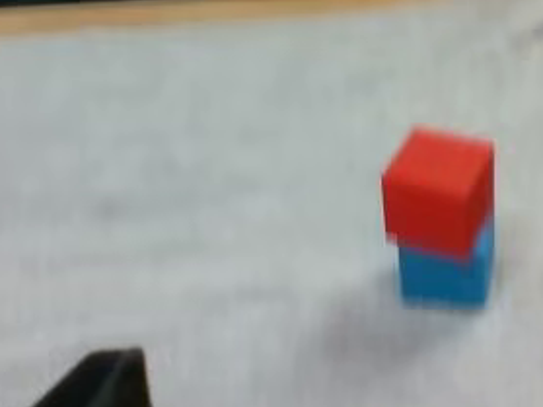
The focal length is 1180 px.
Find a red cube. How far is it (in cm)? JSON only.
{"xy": [438, 182], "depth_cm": 50.6}
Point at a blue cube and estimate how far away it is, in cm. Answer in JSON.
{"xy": [431, 279], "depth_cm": 54.3}
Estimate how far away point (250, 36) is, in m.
0.76
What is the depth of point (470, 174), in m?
0.51
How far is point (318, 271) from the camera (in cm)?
57.8
